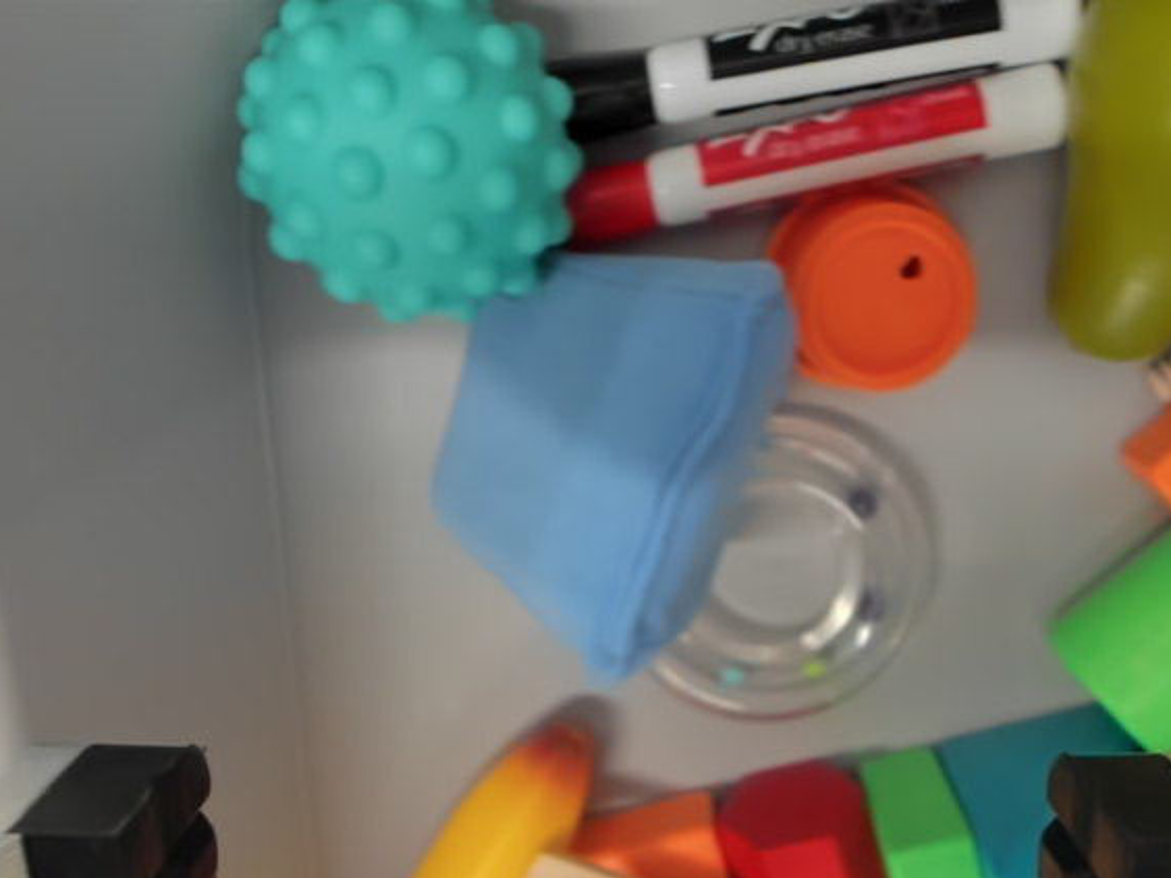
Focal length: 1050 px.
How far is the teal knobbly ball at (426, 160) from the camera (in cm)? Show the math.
True size ≈ 6.5 cm
Edges: (241, 160), (580, 160)
Apparent size = 580 - 241 = 339 px
Distance from the camera = focal length × true size / apparent size = 1050 × 6.5 / 339 = 20.1 cm
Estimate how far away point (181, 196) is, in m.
0.213
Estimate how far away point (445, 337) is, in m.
0.261
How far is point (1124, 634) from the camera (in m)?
0.260
